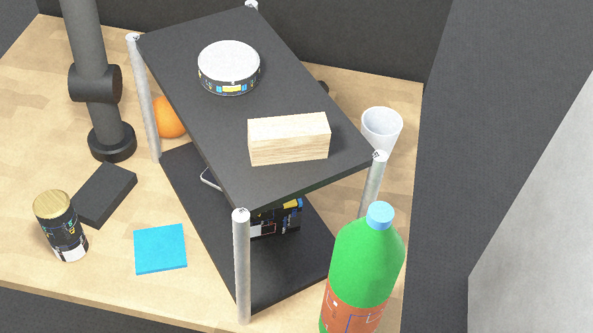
Q1. What distance is the can located at [61, 224] from the camera at in meters? Just the number.
A1. 0.849

Q2. Measure the cup located at [381, 125] to the point at [410, 185], straight line. Give it in meters. Just the number.
A2. 0.125

Q3. Which sits further from the lens, the block located at [288, 139] or the box located at [102, 193]?
A3. box

Q4. How far is the point at [346, 9] from me, looking through this camera in meters? Just the number.
A4. 1.178

Q5. what's the gap in depth from the cup located at [381, 125] to the point at [446, 129]
Give it in meters. Just the number.
A5. 1.171

Q6. Distance of the point at [143, 141] from the lens in meters? Just the number.
A6. 1.104

Q7. What's the depth to the point at [410, 185] in meters? Just the number.
A7. 1.072

